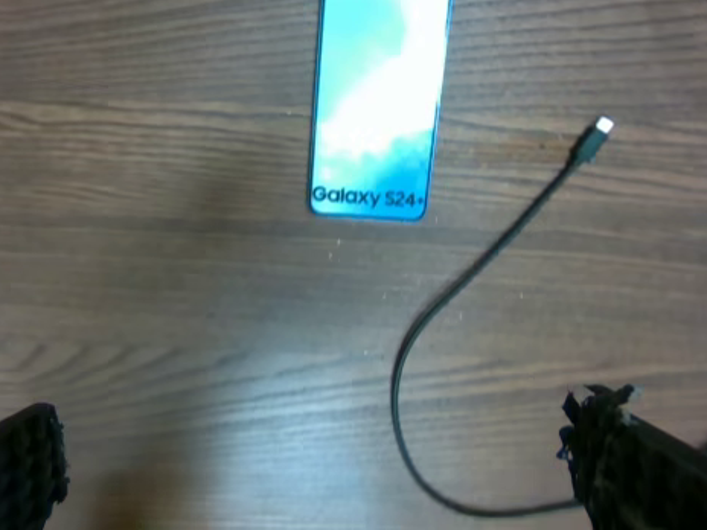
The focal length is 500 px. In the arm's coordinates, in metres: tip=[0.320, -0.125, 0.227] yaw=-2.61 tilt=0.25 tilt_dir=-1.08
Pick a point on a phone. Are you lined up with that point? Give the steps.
Phone: pixel (383, 17)
Spot straight below the gripper: (299, 235)
Offset right in the image: about 0.047 m
Offset up in the image: about 0.131 m
Image right, in the arm's axes = (cos(yaw), sin(yaw)) = (cos(-2.61), sin(-2.61)) = (-0.862, -0.507)
Image up, in the arm's axes = (-sin(yaw), cos(yaw)) = (0.507, -0.862)
Move = offset right * image right + offset up * image up = 0.047 * (-0.862, -0.507) + 0.131 * (0.507, -0.862) = (0.026, -0.137) m
Goal = tip + move = (0.320, -0.125) + (0.026, -0.137) = (0.346, -0.262) m
Length of the move = sqrt(0.026^2 + (-0.137)^2) = 0.139 m
Lined up (within 0.02 m)? 0.139 >= 0.02, so no
